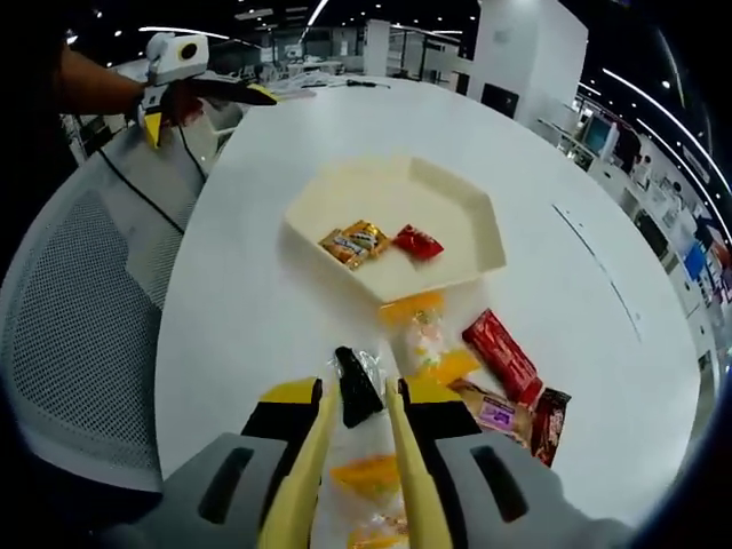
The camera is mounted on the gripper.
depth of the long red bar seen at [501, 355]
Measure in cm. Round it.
15cm
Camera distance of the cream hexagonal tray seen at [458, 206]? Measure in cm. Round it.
27cm
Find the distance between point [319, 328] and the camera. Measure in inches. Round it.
7in
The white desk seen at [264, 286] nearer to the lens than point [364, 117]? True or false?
true
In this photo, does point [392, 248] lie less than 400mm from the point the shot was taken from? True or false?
true
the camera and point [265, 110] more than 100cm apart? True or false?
false
